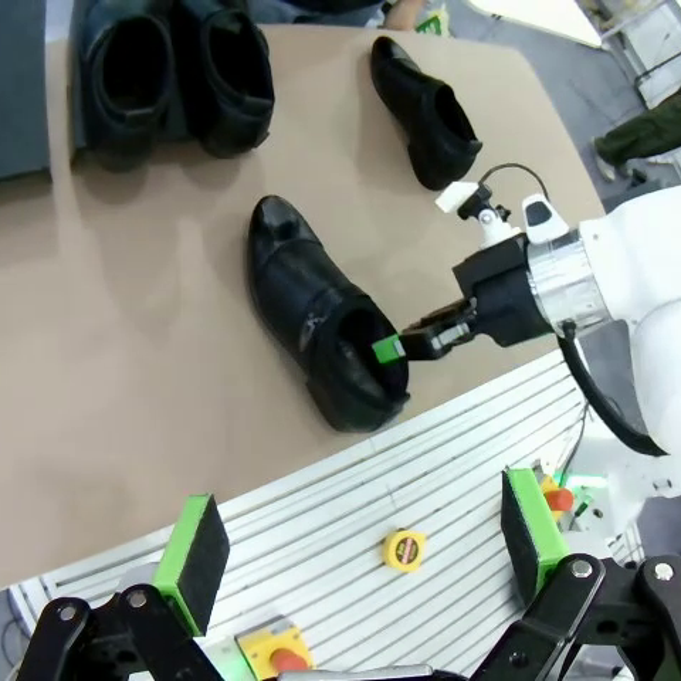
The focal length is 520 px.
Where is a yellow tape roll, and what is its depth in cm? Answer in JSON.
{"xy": [399, 548], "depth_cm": 69.8}
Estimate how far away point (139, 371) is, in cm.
47.7
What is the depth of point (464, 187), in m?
0.427
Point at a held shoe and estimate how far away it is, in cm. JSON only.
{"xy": [318, 319], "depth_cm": 48.0}
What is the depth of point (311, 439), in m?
0.545
